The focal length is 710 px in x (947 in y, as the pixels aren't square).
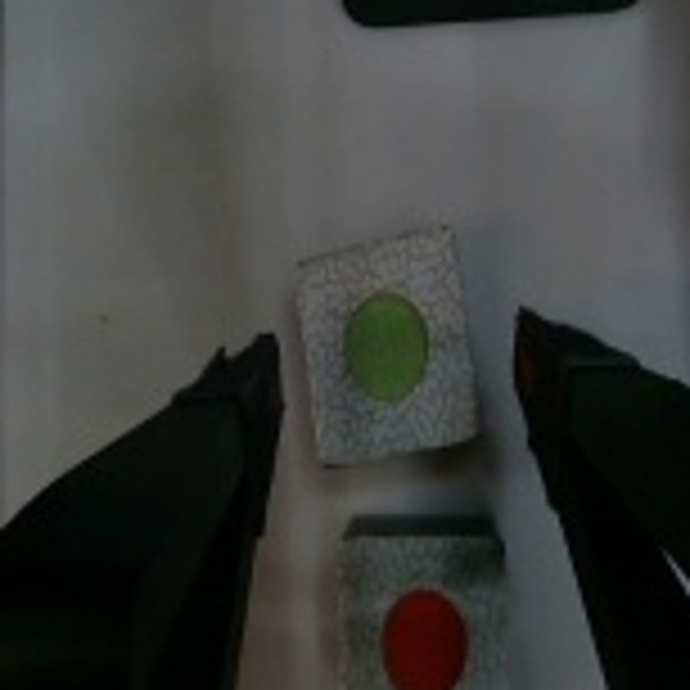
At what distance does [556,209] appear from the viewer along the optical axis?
171 mm

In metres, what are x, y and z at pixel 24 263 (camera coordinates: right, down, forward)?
(-0.085, -0.016, 0.189)

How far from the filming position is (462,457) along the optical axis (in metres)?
0.173

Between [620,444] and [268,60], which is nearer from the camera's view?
[620,444]

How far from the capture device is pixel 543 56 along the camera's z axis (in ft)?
0.562

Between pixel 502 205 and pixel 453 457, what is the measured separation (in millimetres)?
48

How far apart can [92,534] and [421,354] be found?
0.308 ft

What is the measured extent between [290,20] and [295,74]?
0.011 m

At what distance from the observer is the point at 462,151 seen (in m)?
0.174

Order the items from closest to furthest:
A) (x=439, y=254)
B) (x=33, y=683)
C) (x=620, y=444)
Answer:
(x=33, y=683) → (x=620, y=444) → (x=439, y=254)

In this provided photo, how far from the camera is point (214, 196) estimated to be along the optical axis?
182mm

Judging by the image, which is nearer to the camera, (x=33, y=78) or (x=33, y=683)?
(x=33, y=683)

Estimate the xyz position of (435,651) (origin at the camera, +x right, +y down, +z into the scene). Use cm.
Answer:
(2.0, 5.0, 16.0)

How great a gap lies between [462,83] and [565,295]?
4.7 cm

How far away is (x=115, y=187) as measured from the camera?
18.6cm

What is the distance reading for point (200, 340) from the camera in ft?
0.598

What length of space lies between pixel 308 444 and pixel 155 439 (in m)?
0.080

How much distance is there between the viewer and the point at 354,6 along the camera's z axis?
17.8cm

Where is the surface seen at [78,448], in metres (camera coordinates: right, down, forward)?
(-0.068, 0.020, 0.186)

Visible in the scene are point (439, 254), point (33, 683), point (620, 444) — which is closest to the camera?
point (33, 683)

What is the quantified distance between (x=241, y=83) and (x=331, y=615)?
10.3 centimetres

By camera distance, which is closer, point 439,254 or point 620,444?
point 620,444

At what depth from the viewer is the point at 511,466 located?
172 mm
